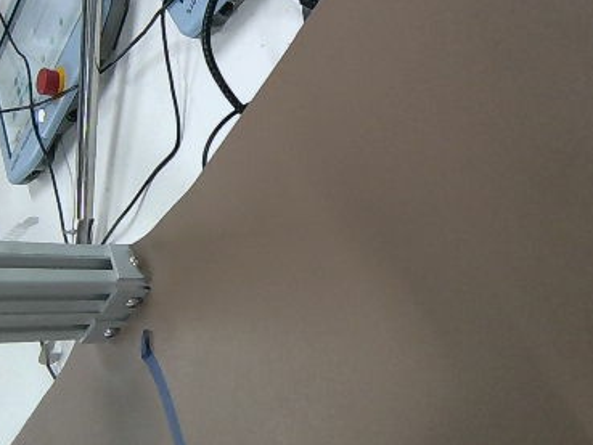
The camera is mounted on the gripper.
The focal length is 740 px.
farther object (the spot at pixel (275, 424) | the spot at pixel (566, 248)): spot at pixel (275, 424)
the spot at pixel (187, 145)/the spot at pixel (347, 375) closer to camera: spot at pixel (347, 375)
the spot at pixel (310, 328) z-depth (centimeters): 35.6
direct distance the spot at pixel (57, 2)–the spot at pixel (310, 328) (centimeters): 62.5
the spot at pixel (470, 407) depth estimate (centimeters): 28.4
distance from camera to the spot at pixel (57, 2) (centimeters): 83.4
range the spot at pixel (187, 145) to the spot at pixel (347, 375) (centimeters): 36.7
